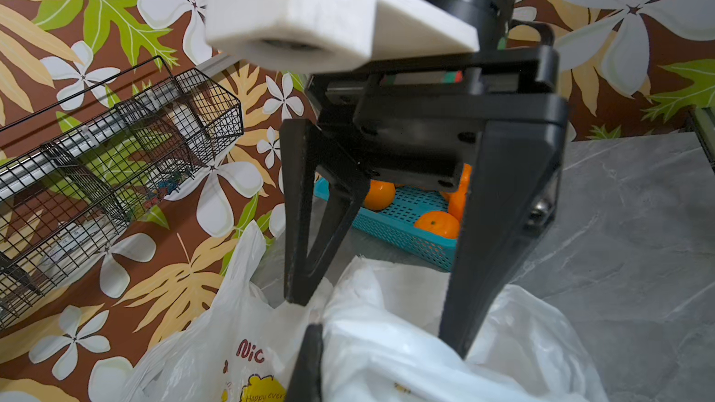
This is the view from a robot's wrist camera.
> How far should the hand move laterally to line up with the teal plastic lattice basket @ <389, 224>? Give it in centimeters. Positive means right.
10.3
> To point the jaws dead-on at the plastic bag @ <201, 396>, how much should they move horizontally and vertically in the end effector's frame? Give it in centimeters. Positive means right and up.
(-14.2, -30.4)
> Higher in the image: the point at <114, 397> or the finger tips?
the finger tips
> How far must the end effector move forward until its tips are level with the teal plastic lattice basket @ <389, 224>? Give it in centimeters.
32.1
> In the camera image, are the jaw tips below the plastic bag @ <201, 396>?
no
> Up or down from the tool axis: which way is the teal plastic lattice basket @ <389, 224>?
down
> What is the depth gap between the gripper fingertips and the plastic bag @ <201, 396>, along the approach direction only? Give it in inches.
6.0
